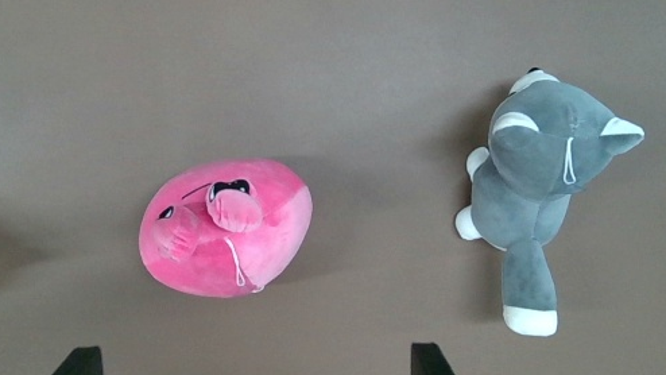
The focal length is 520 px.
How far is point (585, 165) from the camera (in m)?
0.487
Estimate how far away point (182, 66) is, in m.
0.633
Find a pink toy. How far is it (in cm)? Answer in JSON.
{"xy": [227, 223], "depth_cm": 46.1}
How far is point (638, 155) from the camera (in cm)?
62.8
